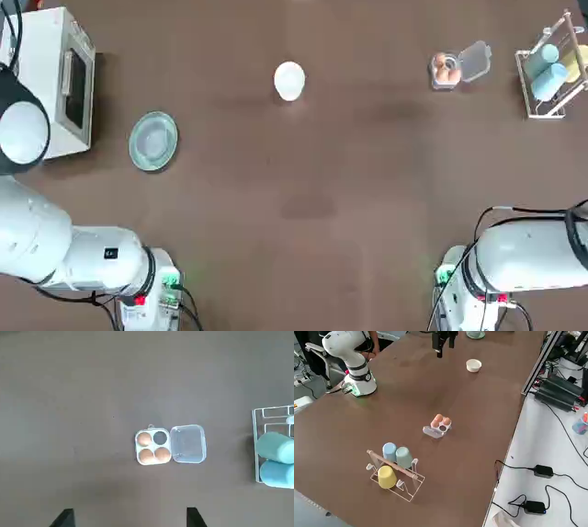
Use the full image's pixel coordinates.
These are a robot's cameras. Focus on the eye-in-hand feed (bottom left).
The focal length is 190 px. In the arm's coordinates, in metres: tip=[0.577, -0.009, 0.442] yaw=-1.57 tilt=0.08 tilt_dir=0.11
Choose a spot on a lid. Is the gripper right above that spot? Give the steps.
Lid: at (188, 445)
Going straight down, the gripper lands at: (141, 456)
Error right in the image ≈ 0.137 m
Error up in the image ≈ 0.033 m
Image right, in the arm's axes = (cos(yaw), sin(yaw)) = (cos(-1.57), sin(-1.57)) = (0.001, -1.000)
Image up, in the arm's axes = (-sin(yaw), cos(yaw)) = (1.000, 0.001)
Move = error right × image right + error up × image up = 0.137 × (0.001, -1.000) + 0.033 × (1.000, 0.001) = (0.033, -0.137) m
Goal = tip + move = (0.577, -0.009) + (0.033, -0.137) = (0.610, -0.146) m
Length of the move = √(0.033² + (-0.137)²) = 0.141 m
Lined up (within 0.02 m)? 0.141 ≥ 0.02, so no
